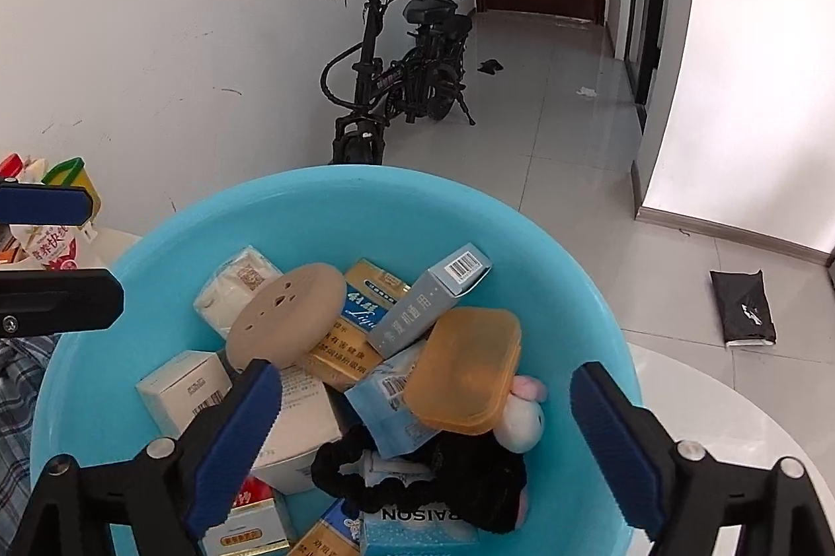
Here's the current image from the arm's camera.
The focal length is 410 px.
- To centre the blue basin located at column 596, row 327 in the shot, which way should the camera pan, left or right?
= right
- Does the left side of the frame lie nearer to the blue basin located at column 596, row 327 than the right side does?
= no
